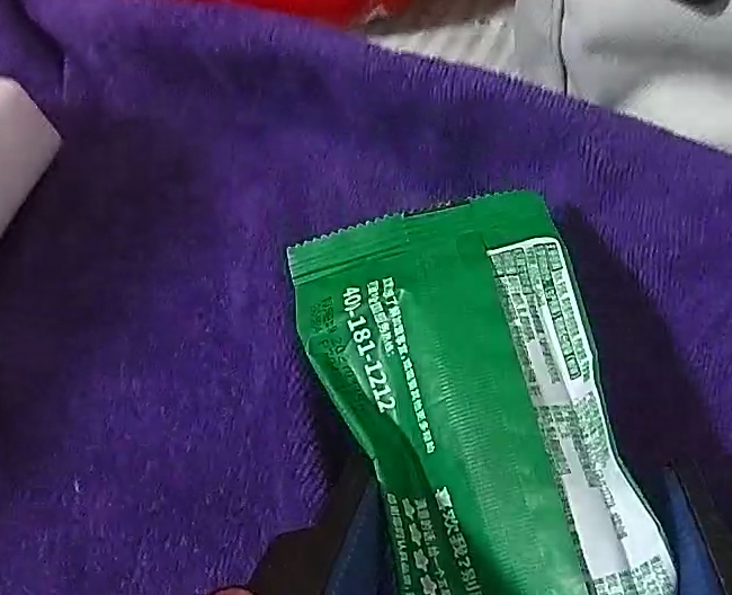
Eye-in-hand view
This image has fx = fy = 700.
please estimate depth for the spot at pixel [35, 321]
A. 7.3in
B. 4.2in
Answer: A.
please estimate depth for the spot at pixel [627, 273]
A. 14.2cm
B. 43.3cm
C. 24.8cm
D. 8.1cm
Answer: A.
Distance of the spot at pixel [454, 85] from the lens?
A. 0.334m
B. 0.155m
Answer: B.
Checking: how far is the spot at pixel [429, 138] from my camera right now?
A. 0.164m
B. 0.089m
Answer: A.
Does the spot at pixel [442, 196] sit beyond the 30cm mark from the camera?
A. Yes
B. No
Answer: B.
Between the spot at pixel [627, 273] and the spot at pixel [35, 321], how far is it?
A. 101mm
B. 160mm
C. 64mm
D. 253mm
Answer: B.
